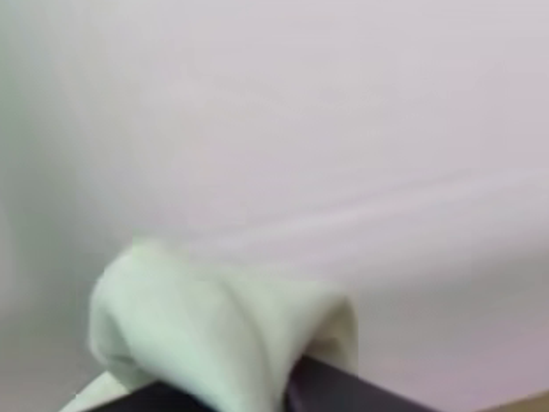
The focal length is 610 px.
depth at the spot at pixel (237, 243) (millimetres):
556
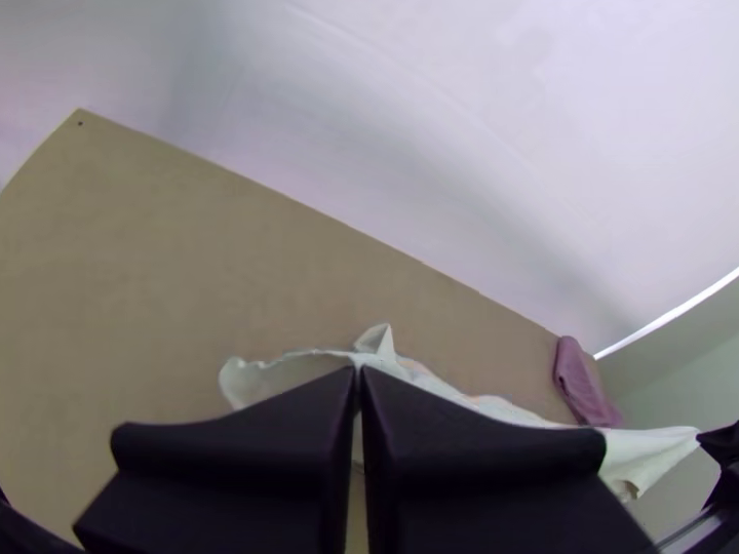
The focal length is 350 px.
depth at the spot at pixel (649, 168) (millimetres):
437
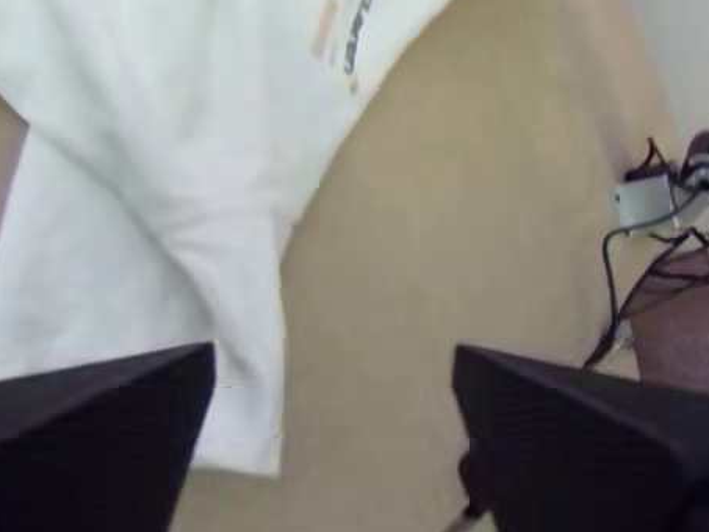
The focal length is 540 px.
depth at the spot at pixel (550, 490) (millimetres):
71
